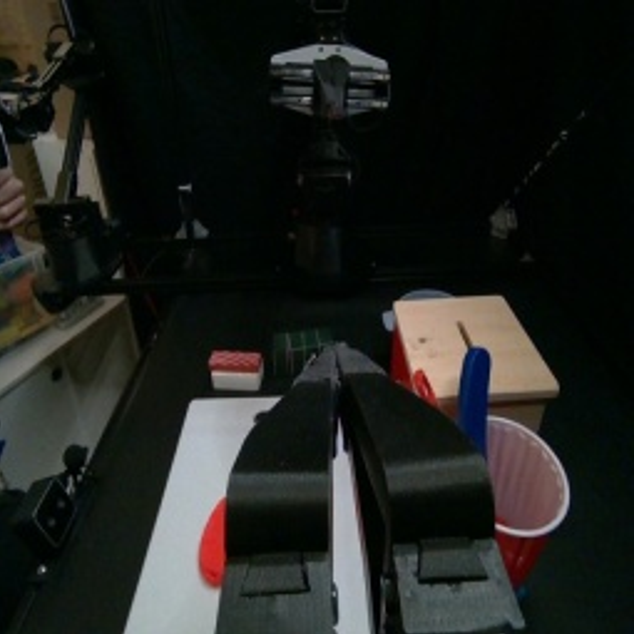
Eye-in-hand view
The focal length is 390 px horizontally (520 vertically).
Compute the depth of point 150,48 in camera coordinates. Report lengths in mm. Approximately 813 millimetres.
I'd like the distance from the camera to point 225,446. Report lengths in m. Its depth is about 0.499 metres.
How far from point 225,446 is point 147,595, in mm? Straight line: 157 millimetres.
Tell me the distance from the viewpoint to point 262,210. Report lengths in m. 0.948 metres from the camera.
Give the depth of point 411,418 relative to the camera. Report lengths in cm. About 9.0 centimetres.
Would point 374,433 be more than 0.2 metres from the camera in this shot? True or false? False.
